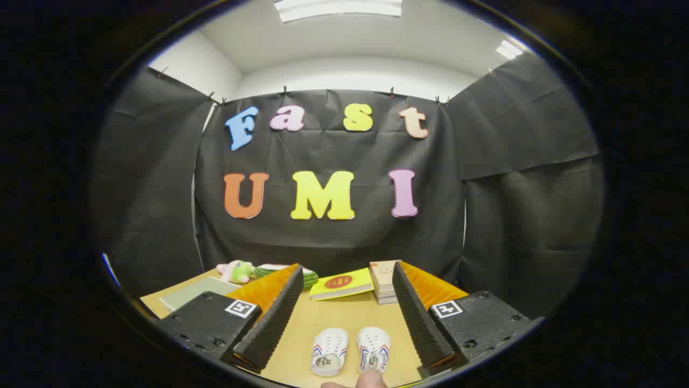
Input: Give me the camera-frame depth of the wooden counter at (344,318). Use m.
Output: 0.463 metres from the camera.
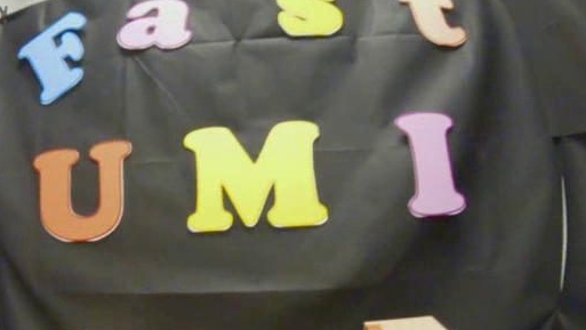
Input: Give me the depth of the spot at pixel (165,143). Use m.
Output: 0.902 metres from the camera.
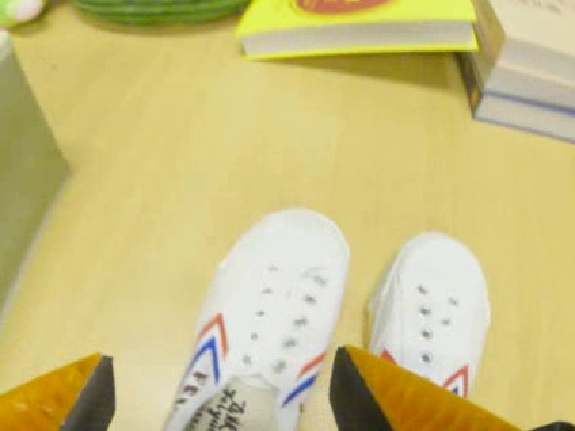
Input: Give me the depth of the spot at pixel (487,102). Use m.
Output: 0.417 metres from the camera.
